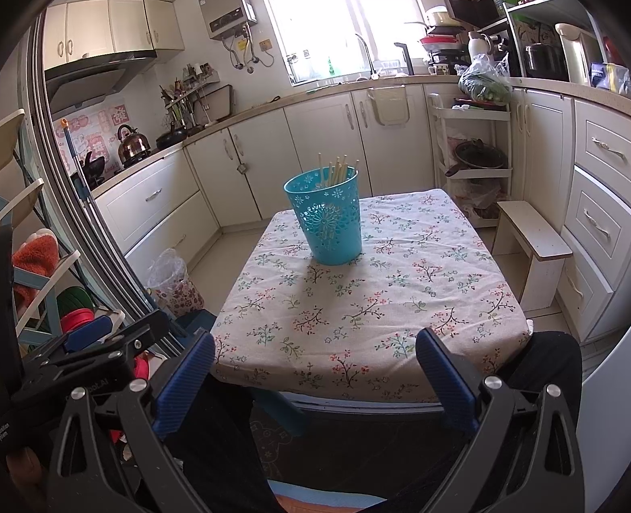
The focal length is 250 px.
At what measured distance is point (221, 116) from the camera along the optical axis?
61.74 inches

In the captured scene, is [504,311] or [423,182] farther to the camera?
[423,182]

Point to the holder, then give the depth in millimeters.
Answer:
(328, 219), 409 millimeters

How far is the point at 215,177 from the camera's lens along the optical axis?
149.0 cm

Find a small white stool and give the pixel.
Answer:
(533, 247)

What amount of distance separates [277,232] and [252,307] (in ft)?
0.851

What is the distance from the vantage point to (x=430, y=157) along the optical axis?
1.144 meters

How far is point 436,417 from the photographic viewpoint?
508 mm

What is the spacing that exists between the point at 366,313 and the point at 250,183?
1336 millimetres

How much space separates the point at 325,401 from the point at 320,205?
56.7 cm

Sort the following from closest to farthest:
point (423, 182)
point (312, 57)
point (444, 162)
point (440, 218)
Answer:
point (440, 218)
point (444, 162)
point (423, 182)
point (312, 57)

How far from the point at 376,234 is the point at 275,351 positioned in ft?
1.060

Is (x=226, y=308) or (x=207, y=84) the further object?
(x=207, y=84)

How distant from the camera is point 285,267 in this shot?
507 mm

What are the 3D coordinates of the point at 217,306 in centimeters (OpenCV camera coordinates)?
(-49.1, 24.7, 115.2)

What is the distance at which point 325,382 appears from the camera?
294mm

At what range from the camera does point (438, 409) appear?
0.511 metres

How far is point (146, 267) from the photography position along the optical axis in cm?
110.3

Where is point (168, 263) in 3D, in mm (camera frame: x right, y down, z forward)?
(-690, 27, 1015)
